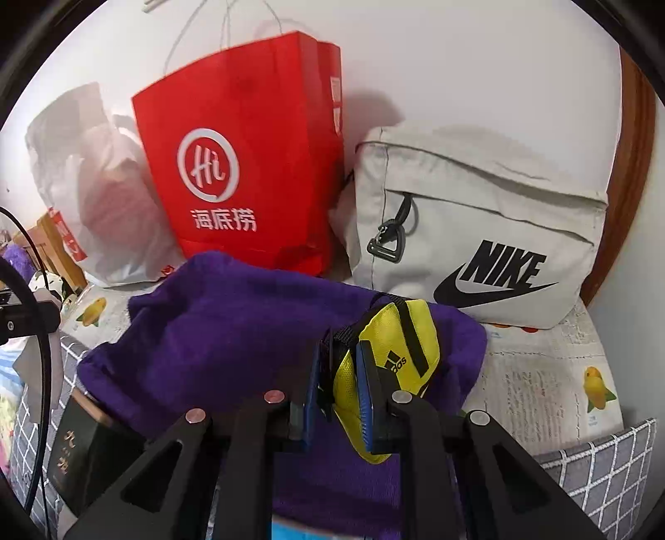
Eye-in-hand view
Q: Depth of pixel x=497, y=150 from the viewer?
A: Somewhere near 204 millimetres.
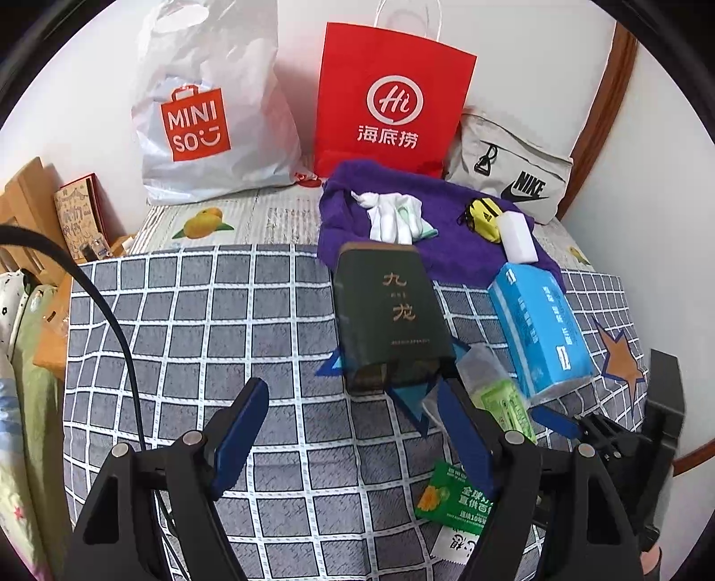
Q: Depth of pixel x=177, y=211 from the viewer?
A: Somewhere near 331 millimetres.
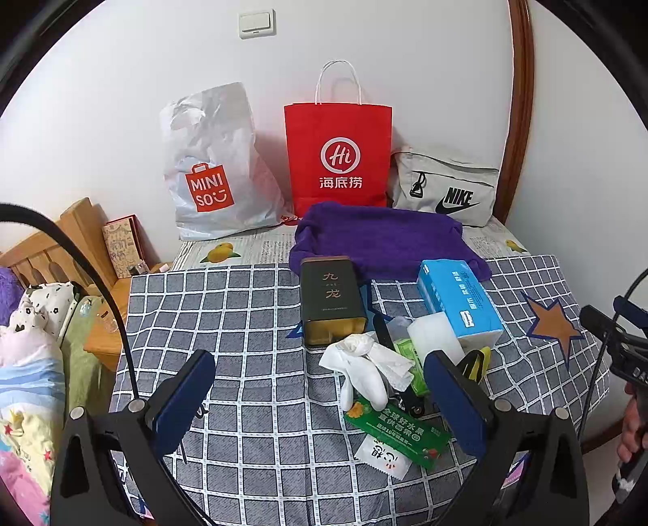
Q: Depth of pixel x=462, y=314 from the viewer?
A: Somewhere near 293 millimetres.
